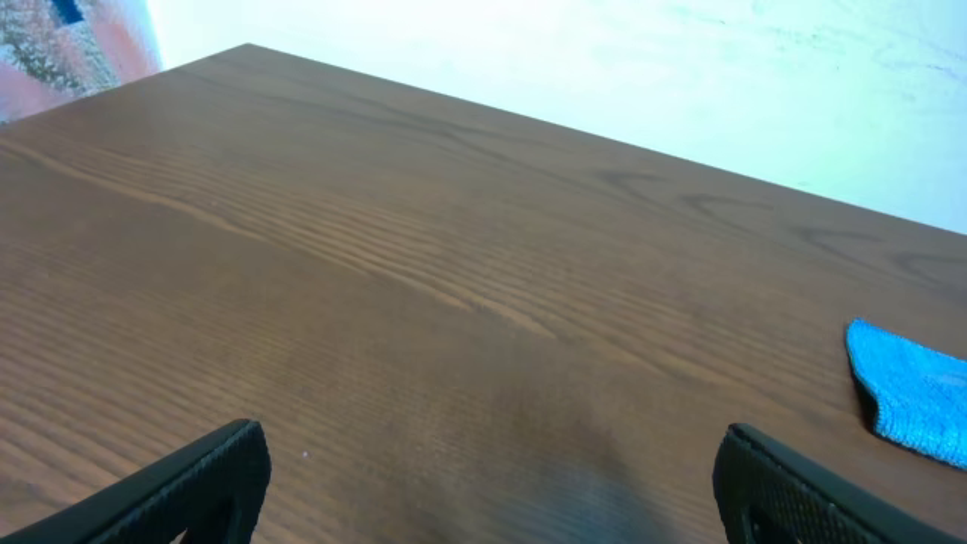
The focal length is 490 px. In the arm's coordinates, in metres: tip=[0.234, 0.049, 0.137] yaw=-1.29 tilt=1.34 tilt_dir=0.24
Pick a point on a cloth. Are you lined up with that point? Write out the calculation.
Cloth: at (911, 377)
Going straight down, the gripper lands: below the picture
Gap right in the picture ≈ 0.318 m
Gap up in the picture ≈ 0.160 m
Picture right, in the arm's axes = (cos(yaw), sin(yaw)) = (cos(-1.29), sin(-1.29)) = (0.277, -0.961)
Picture up, in the arm's axes = (-sin(yaw), cos(yaw)) = (0.961, 0.277)
Move = gap right * picture right + gap up * picture up = 0.318 * (0.277, -0.961) + 0.160 * (0.961, 0.277) = (0.242, -0.261) m
Goal = tip + move = (0.234, 0.049) + (0.242, -0.261) = (0.476, -0.212) m
Length of the move = sqrt(0.242^2 + (-0.261)^2) = 0.356 m
Lined up (within 0.02 m)? 0.356 >= 0.02, so no
